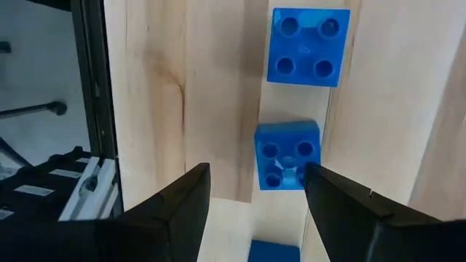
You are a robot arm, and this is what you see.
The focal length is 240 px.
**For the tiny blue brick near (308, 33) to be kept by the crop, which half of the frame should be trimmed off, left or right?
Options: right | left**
left

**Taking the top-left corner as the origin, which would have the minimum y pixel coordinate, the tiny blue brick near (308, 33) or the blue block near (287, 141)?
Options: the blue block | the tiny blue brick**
the tiny blue brick

